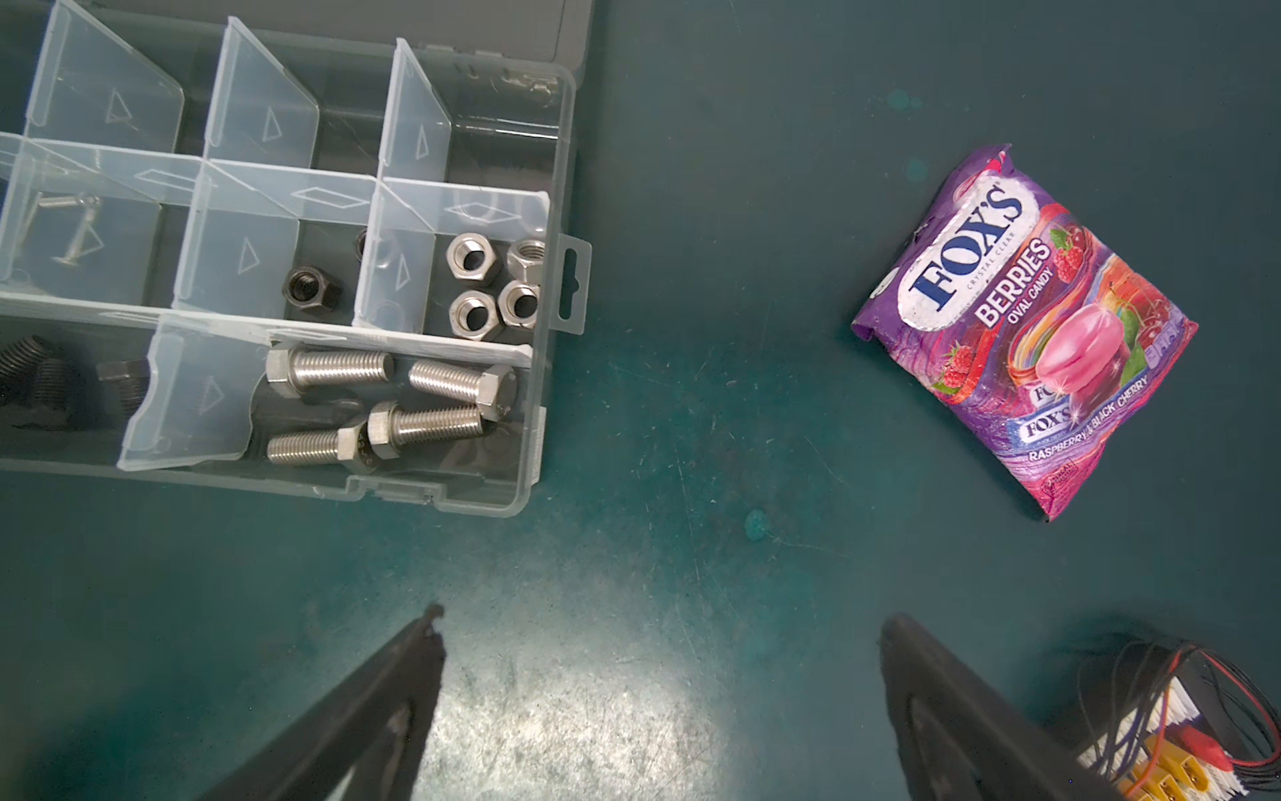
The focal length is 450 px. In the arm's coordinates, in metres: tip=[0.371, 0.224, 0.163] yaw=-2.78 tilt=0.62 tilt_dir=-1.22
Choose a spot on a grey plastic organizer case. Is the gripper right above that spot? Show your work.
Grey plastic organizer case: at (247, 145)
Spot straight below the gripper: (652, 532)
Gap right in the picture ≈ -0.191 m
Gap up in the picture ≈ 0.172 m
Picture right, in the arm's axes = (cos(yaw), sin(yaw)) = (cos(-2.78), sin(-2.78)) = (-0.935, -0.354)
Picture up, in the arm's axes = (-sin(yaw), cos(yaw)) = (0.354, -0.935)
Move = gap right × picture right + gap up × picture up = -0.191 × (-0.935, -0.354) + 0.172 × (0.354, -0.935) = (0.239, -0.093) m
Target = tip + move = (0.371, 0.224) + (0.239, -0.093) = (0.610, 0.131) m
Distance to move = √(0.239² + (-0.093)²) = 0.256 m
Lined up (within 0.02 m)? 0.256 ≥ 0.02, so no
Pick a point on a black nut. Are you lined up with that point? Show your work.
Black nut: at (313, 290)
Spot straight below the gripper: (652, 532)
Gap right in the picture ≈ -0.182 m
Gap up in the picture ≈ 0.119 m
Picture right, in the arm's axes = (cos(yaw), sin(yaw)) = (cos(-2.78), sin(-2.78)) = (-0.935, -0.354)
Picture up, in the arm's axes = (-sin(yaw), cos(yaw)) = (0.354, -0.935)
Move = gap right × picture right + gap up × picture up = -0.182 × (-0.935, -0.354) + 0.119 × (0.354, -0.935) = (0.212, -0.047) m
Target = tip + move = (0.371, 0.224) + (0.212, -0.047) = (0.583, 0.177) m
Distance to move = √(0.212² + (-0.047)²) = 0.217 m
Lined up (within 0.02 m)? 0.217 ≥ 0.02, so no
